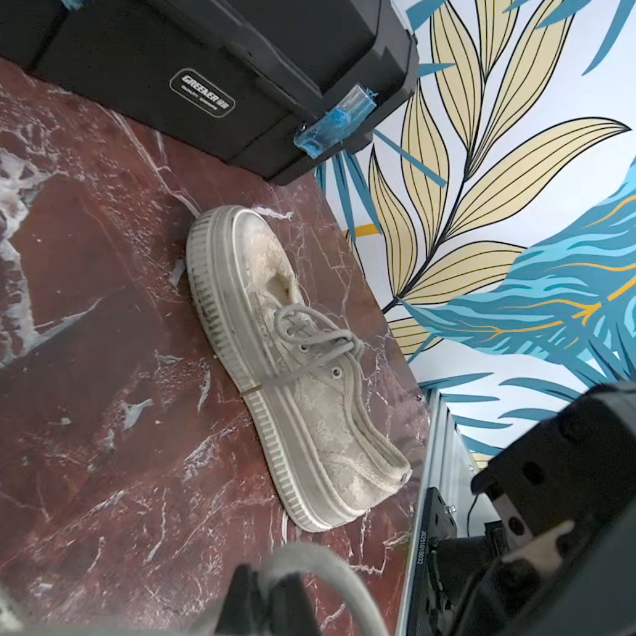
the shoe seen at <287, 355> physical width: 0.093 m.
the shoe seen at <287, 355> z distance from camera: 0.299 m.
the shoe seen at <287, 355> major axis length: 0.235 m.
the black toolbox camera range: 0.285 m.
